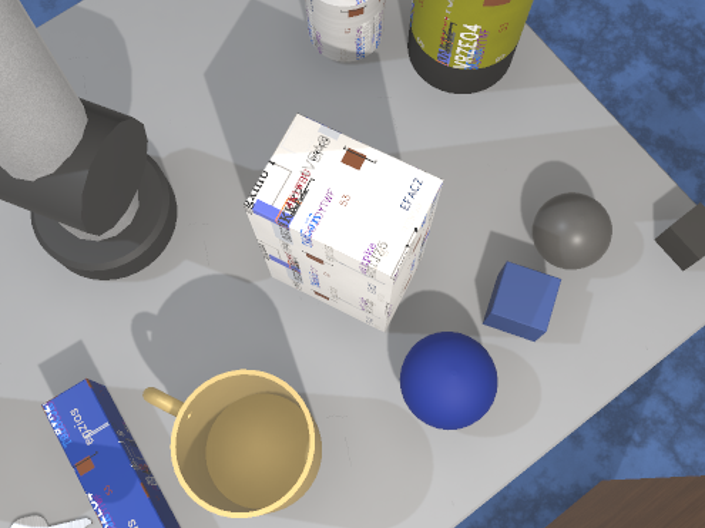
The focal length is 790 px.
Which is at a greater distance from the camera, the spot at pixel x=34, y=57 or the mug located at x=242, y=443? Return JSON.
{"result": "mug located at x=242, y=443"}
Verify: the spot at pixel x=16, y=285 has smaller depth from the camera than the box located at x=342, y=219. Return JSON.
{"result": false}
How far does the camera sit from the spot at pixel x=314, y=296, in inches? Return JSON.
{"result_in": 23.3}
What's the distance to the spot at pixel x=114, y=515 from the camera position, in inches? Return JSON.
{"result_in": 20.2}
In the actual world, the box located at x=342, y=219 is how far from the mug located at x=242, y=443, in inches? Return JSON.
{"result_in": 8.1}
Which has the lower depth value, the spot at pixel x=98, y=150 or the spot at pixel x=512, y=313? Return JSON.
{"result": "spot at pixel x=98, y=150"}
